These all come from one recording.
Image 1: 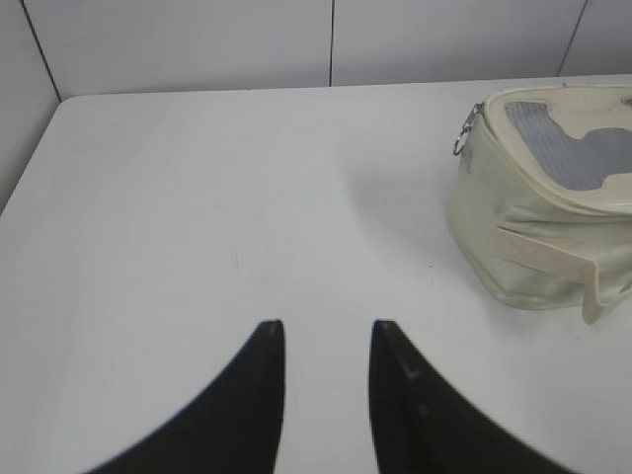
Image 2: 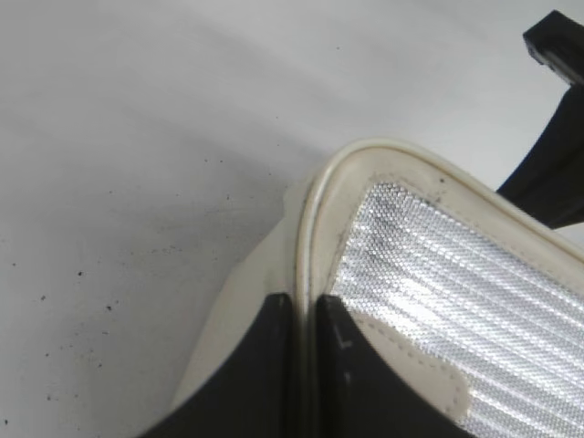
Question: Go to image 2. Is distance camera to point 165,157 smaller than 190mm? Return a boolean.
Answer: false

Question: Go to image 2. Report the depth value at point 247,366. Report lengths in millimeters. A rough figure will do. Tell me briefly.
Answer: Roughly 82mm from the viewpoint.

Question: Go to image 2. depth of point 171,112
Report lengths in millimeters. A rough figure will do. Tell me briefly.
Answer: 295mm, roughly.

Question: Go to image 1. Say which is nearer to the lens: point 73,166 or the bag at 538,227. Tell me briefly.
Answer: The bag at 538,227 is nearer.

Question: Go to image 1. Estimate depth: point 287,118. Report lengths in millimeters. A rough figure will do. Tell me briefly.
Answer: Depth: 683mm.

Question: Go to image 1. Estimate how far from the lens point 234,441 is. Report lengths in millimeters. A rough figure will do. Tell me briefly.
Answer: Maybe 70mm.

